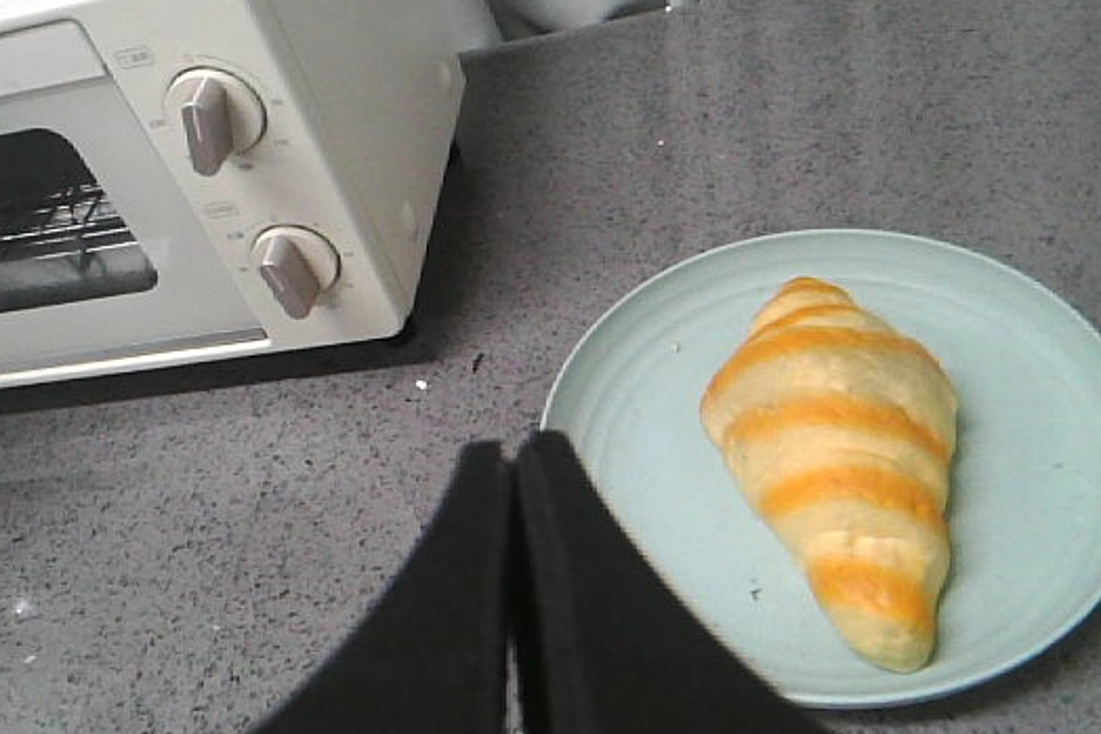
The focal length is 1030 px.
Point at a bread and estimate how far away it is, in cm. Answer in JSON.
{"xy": [828, 415], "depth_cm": 33.7}
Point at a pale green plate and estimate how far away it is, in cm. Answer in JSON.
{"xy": [1051, 476], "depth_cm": 34.5}
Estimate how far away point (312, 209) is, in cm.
41.3
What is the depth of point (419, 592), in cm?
8.1
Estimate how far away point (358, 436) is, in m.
0.454
